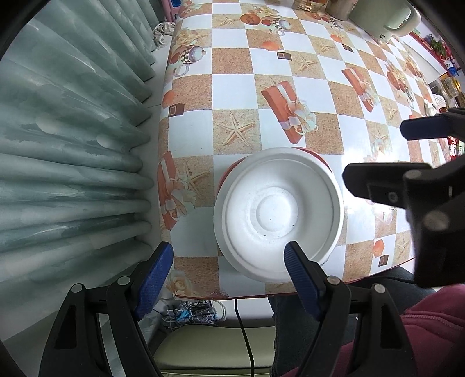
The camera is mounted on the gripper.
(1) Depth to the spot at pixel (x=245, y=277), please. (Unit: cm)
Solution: Approx. 26.5 cm.
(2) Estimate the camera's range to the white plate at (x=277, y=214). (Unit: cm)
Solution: Approx. 24.1 cm.
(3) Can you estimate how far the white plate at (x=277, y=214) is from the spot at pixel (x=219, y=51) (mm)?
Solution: Approx. 330 mm.
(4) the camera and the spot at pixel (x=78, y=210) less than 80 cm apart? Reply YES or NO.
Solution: YES.
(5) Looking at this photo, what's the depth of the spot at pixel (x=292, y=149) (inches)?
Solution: Approx. 7.3 in.
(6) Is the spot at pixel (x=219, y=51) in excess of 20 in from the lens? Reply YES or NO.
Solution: NO.
